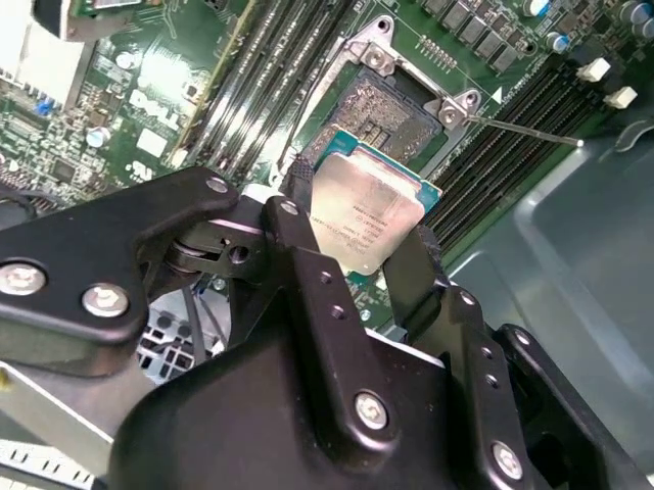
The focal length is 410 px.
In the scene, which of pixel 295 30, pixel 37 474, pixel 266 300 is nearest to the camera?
pixel 266 300

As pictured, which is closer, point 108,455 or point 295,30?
point 108,455

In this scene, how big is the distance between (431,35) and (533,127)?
7.1 centimetres

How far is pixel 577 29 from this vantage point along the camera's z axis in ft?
0.59

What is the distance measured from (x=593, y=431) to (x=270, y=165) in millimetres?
182

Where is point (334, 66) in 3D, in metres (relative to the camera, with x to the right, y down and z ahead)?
(0.004, -0.084, 0.193)

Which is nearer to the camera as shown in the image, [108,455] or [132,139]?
[108,455]

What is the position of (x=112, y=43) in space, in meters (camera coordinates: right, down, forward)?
(-0.101, -0.095, 0.191)

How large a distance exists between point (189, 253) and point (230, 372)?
4.4 cm

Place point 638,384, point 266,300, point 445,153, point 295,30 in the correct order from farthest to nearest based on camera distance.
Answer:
1. point 445,153
2. point 295,30
3. point 638,384
4. point 266,300

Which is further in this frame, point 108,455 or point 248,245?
point 248,245

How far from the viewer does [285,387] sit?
6.6 centimetres

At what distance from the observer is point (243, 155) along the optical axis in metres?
0.22

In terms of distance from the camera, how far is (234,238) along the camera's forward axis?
102 mm

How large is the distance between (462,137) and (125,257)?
184 mm

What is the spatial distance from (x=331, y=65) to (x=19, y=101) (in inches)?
6.38

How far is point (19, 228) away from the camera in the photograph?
0.07m

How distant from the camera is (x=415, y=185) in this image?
0.479 ft

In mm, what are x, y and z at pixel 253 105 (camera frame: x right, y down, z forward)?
(-36, -69, 202)

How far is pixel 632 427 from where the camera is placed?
0.417ft

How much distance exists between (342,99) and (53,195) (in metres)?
0.18

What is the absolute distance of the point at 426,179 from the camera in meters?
0.23

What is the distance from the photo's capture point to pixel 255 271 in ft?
0.36
